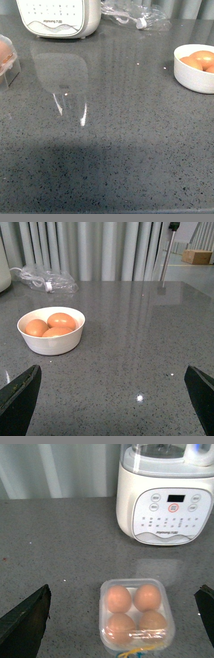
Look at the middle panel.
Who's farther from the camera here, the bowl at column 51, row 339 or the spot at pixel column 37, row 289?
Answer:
spot at pixel column 37, row 289
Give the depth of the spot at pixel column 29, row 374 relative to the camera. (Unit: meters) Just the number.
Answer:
0.085
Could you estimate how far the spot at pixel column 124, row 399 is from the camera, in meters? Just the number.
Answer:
0.236
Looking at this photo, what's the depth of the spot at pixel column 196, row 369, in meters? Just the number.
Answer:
0.097
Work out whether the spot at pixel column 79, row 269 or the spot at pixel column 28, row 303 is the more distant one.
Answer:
spot at pixel column 79, row 269
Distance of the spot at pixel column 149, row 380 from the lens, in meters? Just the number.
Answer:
0.267
